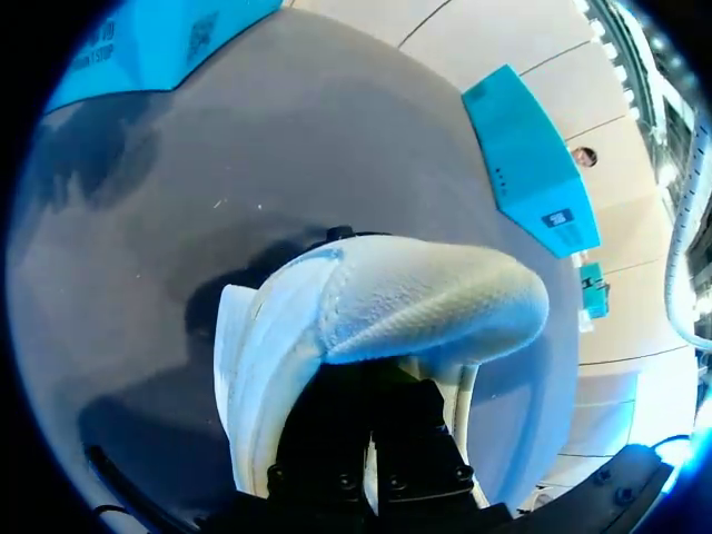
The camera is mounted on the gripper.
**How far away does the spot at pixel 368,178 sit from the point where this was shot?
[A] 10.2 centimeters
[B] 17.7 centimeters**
[B]

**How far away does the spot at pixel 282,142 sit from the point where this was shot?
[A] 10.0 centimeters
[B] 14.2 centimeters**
[B]

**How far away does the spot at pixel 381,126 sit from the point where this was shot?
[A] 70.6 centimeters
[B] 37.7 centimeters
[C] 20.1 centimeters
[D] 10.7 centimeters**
[C]

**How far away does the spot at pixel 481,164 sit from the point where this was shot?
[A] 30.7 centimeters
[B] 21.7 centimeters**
[A]

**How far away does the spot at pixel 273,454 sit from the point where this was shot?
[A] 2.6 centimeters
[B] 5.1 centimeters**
[B]

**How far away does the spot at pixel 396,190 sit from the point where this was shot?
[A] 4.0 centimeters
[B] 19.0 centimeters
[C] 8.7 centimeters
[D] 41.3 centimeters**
[B]

